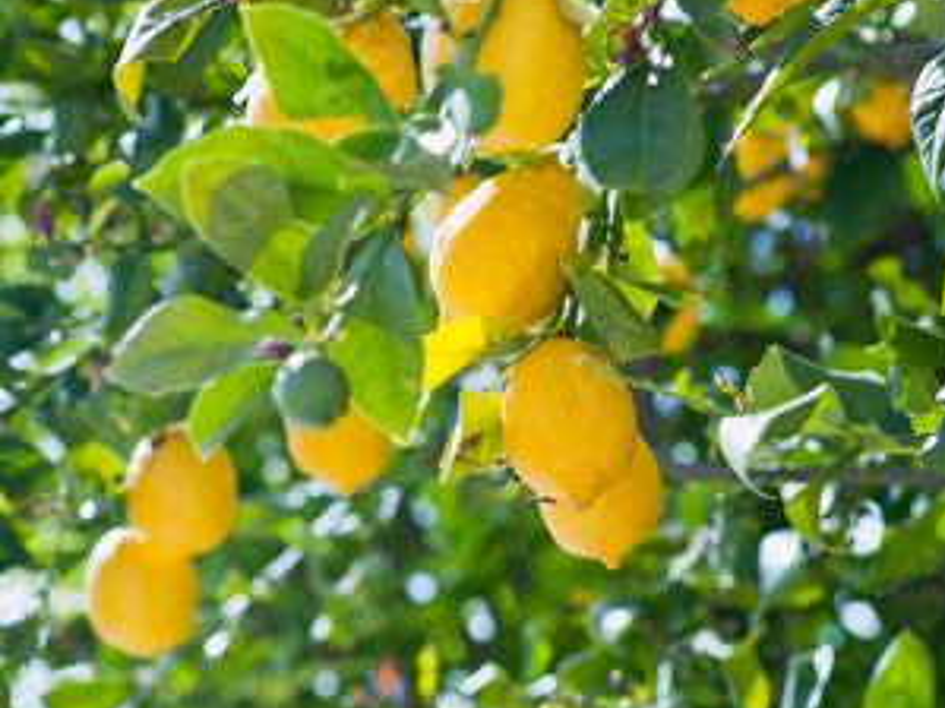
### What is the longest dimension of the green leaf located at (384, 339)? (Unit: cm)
7.7 cm

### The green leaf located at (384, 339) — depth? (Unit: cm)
94.9 cm

